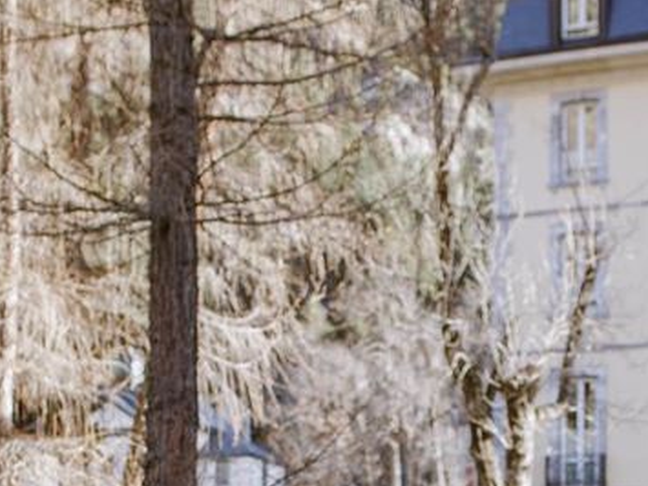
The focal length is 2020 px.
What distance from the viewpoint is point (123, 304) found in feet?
61.0

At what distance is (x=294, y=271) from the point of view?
20.1 meters

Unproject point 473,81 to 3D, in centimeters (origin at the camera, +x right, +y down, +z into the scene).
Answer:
(121, -131, 1631)

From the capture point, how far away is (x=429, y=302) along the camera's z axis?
140 feet

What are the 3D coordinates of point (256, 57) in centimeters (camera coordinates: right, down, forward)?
(-50, -137, 1496)

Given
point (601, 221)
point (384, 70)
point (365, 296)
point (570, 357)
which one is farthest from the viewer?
point (365, 296)

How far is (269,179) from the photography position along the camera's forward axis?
17.3m

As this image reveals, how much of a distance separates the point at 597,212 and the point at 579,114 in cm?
265

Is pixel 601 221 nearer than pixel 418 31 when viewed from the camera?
No

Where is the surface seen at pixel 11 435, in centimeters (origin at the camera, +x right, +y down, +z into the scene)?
(-280, 173, 1823)

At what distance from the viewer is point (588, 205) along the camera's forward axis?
32.9 metres

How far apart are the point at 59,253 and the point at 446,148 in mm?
3626

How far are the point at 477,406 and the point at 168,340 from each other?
33.6 feet

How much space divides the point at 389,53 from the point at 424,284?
19.0 meters

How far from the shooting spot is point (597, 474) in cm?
3430

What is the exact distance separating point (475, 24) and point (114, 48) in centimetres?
468

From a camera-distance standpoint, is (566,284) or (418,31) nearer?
(418,31)

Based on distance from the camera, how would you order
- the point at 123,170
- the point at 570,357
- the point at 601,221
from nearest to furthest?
the point at 123,170 → the point at 570,357 → the point at 601,221

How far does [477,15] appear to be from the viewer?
47.5ft

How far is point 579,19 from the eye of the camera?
35.0 m

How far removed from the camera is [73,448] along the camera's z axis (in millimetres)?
18249

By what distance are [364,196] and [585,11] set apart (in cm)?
2258
